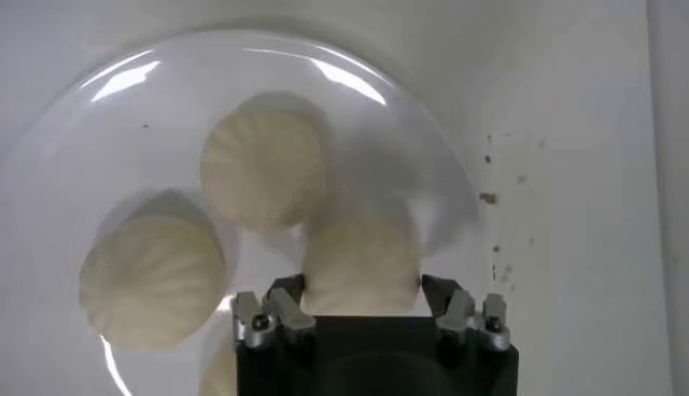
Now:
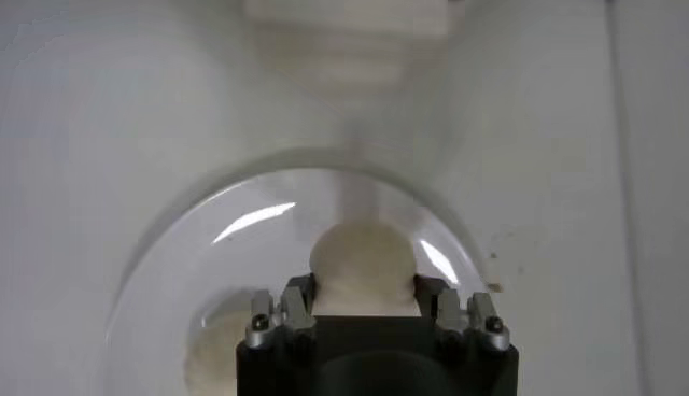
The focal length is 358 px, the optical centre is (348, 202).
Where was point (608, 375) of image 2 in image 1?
[628, 308]
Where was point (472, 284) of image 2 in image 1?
[460, 192]
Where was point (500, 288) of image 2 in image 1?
[495, 199]
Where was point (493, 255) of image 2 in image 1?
[488, 159]
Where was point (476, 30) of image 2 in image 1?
out of view
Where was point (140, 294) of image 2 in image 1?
[24, 195]
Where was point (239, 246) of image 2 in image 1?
[159, 139]
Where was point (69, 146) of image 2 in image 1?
out of view
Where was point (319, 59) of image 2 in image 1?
out of view
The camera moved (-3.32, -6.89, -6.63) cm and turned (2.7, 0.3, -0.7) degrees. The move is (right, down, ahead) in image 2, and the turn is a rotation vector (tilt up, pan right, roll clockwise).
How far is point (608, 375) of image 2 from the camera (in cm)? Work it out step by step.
Same point in image 1: (628, 308)
Lens distortion: small
Corrected for the turn = (628, 308) rotated by (-2.7, -0.3, 0.7) degrees = (628, 330)
Parallax in y = 330 - 375 = -45 px
Pixels from centre = 330 - 202 = 128 px
Depth = (focal length · move down - pixels from centre · move ahead) / parallax = (358 · (-6.89) - 128 · (-6.63)) / (-45) = (-2466.62 - (-848.64)) / (-45) = -1617.98 / (-45) = 36.0 cm
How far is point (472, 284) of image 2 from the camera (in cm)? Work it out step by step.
Same point in image 1: (460, 192)
Lens distortion: small
Corrected for the turn = (460, 192) rotated by (-2.7, -0.3, 0.7) degrees = (458, 210)
Parallax in y = 210 - 284 = -74 px
Pixels from centre = 210 - 202 = 8 px
Depth = (focal length · move down - pixels from centre · move ahead) / parallax = (358 · (-6.89) - 8 · (-6.63)) / (-74) = (-2466.62 - (-53.04)) / (-74) = -2413.58 / (-74) = 32.6 cm
